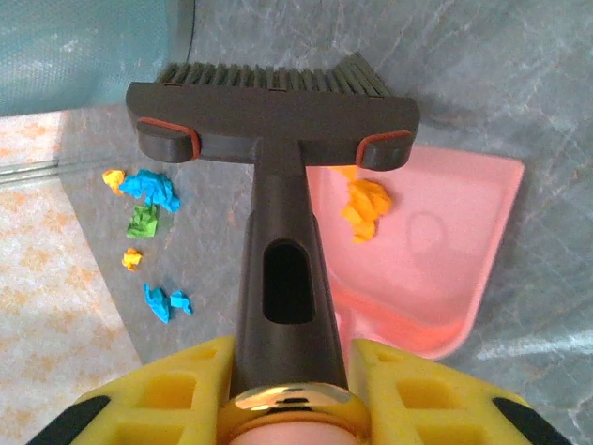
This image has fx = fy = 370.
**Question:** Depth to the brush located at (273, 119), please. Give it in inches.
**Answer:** 6.5

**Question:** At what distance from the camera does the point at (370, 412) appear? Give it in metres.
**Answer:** 0.067

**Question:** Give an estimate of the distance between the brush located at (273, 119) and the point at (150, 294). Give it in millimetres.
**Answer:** 480

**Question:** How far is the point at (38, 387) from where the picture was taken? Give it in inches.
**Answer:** 28.0

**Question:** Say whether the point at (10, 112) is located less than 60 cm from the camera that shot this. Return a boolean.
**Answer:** true

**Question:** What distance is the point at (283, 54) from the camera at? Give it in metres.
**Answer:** 0.277

